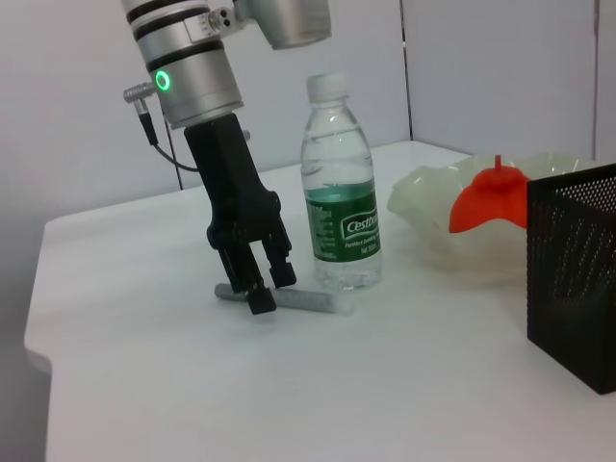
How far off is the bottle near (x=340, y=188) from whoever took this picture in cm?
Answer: About 46.4 cm.
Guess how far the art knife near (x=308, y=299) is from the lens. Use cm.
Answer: About 46.7 cm.
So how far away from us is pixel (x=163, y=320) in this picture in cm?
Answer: About 49.0 cm.
